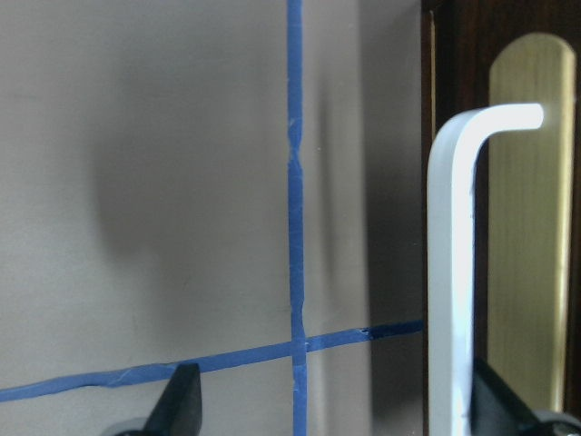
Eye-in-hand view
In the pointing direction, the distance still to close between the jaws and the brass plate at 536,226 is 0.6 cm.
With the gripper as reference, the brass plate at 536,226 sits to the right.
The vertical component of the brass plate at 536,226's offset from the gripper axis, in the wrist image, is 5.5 cm up.
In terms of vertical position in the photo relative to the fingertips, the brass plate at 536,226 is further up.
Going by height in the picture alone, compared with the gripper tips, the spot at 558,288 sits higher.
